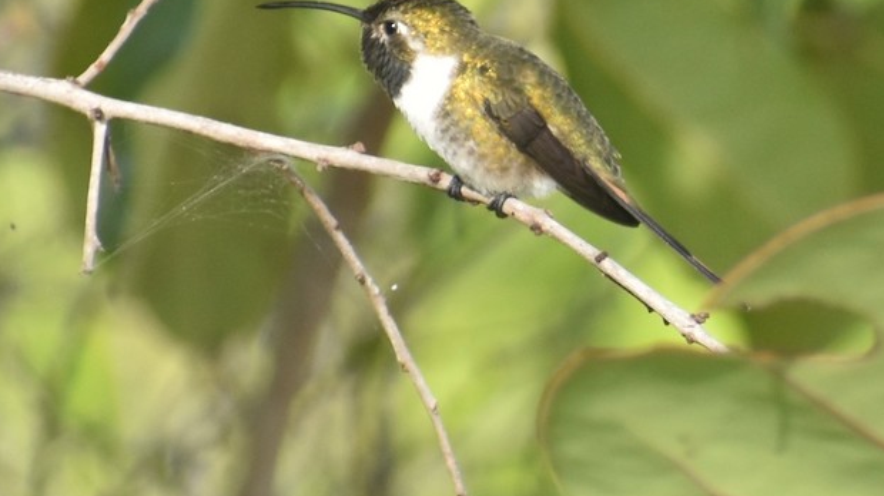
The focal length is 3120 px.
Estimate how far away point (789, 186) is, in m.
0.716
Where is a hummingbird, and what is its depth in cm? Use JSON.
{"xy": [492, 109], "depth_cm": 58.6}
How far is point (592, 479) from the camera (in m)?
0.428
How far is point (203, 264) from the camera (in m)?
0.740
